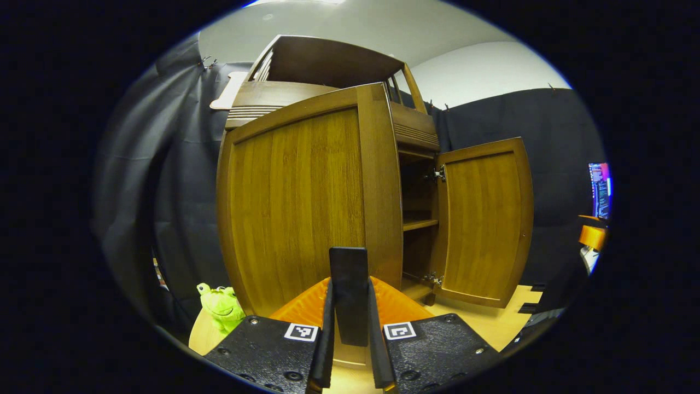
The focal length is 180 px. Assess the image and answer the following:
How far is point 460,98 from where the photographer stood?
0.933 m

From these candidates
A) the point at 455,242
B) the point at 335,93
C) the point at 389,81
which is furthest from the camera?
the point at 389,81

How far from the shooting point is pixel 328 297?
10.1cm

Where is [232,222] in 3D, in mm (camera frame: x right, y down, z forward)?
(-169, 37, 211)

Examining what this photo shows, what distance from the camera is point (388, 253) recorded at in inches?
5.64

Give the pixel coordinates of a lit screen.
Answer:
[600,189]

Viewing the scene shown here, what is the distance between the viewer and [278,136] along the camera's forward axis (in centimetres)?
18.2

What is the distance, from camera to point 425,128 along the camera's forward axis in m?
0.422

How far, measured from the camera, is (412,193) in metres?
0.561

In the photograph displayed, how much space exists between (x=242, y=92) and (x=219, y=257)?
64.6 centimetres

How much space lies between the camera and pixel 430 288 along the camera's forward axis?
48.4 cm

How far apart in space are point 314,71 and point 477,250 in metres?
0.932

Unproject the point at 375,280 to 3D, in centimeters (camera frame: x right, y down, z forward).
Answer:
(2.1, 7.3, 12.4)

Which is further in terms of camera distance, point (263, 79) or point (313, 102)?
point (263, 79)

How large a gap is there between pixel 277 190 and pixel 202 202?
0.562 m

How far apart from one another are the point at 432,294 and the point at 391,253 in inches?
21.33

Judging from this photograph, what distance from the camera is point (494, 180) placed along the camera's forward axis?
0.292 meters

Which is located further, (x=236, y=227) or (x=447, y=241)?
(x=447, y=241)
